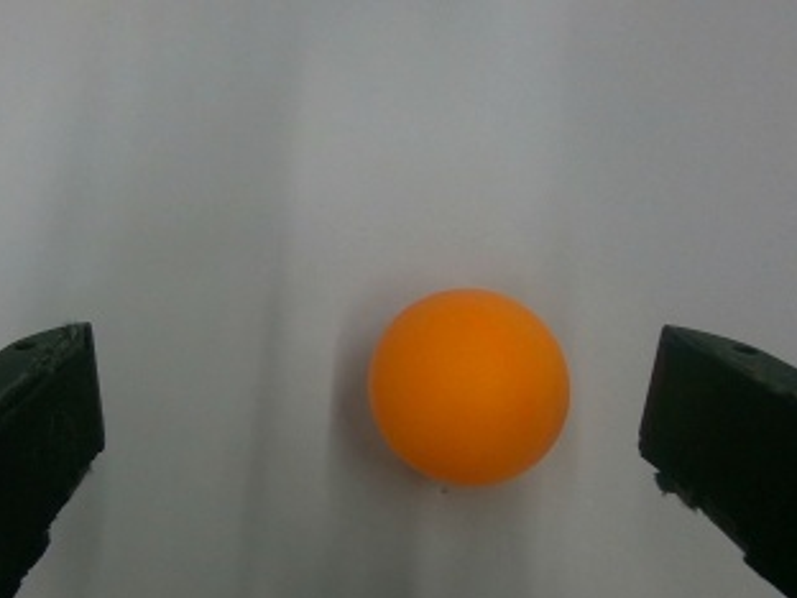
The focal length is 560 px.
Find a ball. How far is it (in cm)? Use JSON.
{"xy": [468, 384], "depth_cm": 10.4}
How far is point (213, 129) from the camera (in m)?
0.16
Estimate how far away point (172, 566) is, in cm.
14.2
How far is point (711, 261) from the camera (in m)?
0.14
